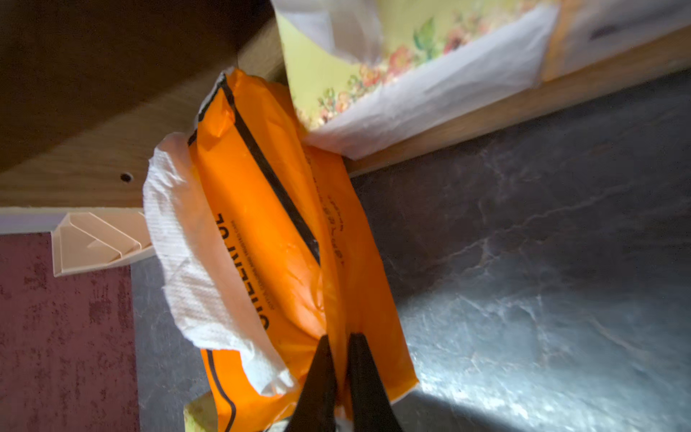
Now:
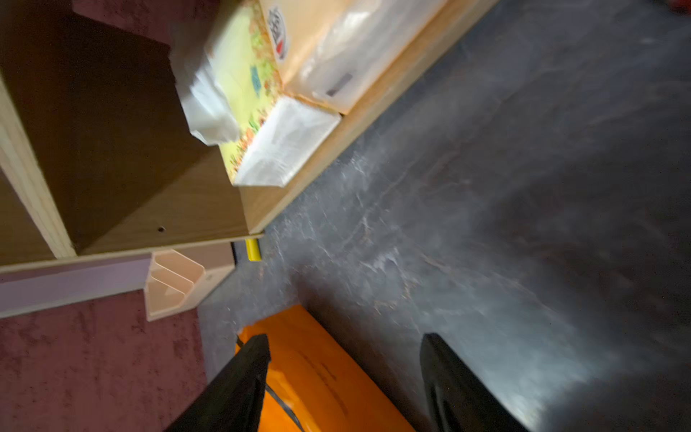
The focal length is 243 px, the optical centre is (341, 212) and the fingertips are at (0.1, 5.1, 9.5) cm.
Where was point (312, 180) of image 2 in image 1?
[397, 162]
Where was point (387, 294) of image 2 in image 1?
[502, 352]
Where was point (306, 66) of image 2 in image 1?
out of view
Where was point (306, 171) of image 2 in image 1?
[403, 149]
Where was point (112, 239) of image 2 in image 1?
[28, 180]
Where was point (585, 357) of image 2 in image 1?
out of view
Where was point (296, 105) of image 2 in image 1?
[544, 32]
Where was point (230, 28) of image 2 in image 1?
out of view
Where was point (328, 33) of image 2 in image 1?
out of view
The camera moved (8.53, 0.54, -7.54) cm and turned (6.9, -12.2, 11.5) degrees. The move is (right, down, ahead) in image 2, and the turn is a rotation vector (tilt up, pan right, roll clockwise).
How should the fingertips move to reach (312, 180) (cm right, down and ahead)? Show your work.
Match in image 1: (397, 162)
Lens distortion: small
Without the rotation = (397, 162) rotated by (-6.9, 12.2, -11.5) degrees = (444, 173)
Shift in x = 444 - 312 = 132 px
Pixels from centre = 444 - 341 = 103 px
Depth = (focal length · move right - pixels from centre · move ahead) / shift = (243 · 8.53 - 103 · (-7.54)) / 132 = (2072.79 - (-776.62)) / 132 = 2849.41 / 132 = 21.6 cm
Right of the camera ≈ -2.6 cm
Down from the camera ≈ -2.6 cm
From the fingertips = (right, down, depth) - fingertips = (-2.6, -2.6, 21.6) - (0.1, 5.1, 9.5) = (-2.7, -7.7, 12.1) cm
Between the fingers? no
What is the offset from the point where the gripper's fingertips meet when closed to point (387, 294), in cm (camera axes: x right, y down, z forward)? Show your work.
Match in image 1: (502, 352)
Lens distortion: small
Without the rotation = (502, 352) rotated by (-6.9, 12.2, -11.5) degrees = (649, 378)
Shift in x = 649 - 387 = 262 px
Pixels from centre = 649 - 341 = 308 px
Depth = (focal length · move right - pixels from centre · move ahead) / shift = (243 · 8.53 - 308 · (-7.54)) / 262 = (2072.79 - (-2322.32)) / 262 = 4395.11 / 262 = 16.8 cm
Right of the camera ≈ 3.2 cm
Down from the camera ≈ 5.3 cm
From the fingertips = (right, down, depth) - fingertips = (3.2, 5.3, 16.8) - (0.1, 5.1, 9.5) = (3.1, 0.2, 7.3) cm
Between the fingers? no
